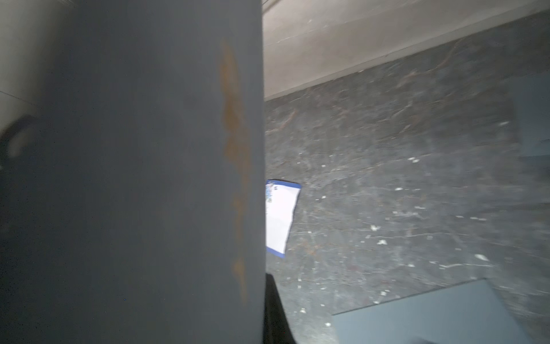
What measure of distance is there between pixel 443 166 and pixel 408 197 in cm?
6.5

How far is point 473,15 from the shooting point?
32.9cm

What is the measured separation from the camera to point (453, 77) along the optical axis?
1.064 ft

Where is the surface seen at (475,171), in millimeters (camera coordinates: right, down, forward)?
(301, -1, 275)

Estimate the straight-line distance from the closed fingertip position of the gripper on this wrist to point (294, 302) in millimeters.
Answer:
371

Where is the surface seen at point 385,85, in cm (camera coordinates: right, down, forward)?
(25.2, -17.0, 40.2)

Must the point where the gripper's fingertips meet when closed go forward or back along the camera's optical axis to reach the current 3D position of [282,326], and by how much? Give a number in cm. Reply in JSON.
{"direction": "back", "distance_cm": 3.3}

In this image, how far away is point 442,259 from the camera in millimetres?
272

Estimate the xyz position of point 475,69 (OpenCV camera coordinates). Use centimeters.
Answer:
(33.8, -15.3, 30.9)

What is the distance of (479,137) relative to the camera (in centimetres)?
28.3

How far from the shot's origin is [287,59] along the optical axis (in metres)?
0.525

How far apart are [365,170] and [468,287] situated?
0.665ft

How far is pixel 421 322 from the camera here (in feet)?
0.879

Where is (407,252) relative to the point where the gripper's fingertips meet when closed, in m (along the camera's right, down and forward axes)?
(0.223, 0.066, 0.205)

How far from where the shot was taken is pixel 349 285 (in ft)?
1.119

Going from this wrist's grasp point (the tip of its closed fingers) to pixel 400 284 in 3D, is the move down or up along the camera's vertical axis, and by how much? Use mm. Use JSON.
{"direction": "down", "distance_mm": 109}

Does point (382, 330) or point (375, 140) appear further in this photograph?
point (375, 140)

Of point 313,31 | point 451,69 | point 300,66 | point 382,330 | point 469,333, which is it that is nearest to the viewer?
point 469,333

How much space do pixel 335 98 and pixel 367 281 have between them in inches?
14.85

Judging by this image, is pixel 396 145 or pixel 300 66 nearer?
pixel 396 145

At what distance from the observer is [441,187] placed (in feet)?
0.967

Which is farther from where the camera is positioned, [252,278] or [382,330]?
[382,330]

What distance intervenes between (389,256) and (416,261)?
3.6cm

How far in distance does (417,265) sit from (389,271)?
4.0 cm

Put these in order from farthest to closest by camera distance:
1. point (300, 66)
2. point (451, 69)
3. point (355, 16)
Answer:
point (300, 66), point (355, 16), point (451, 69)

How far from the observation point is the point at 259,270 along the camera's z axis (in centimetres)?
8.6

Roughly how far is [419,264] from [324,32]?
454mm
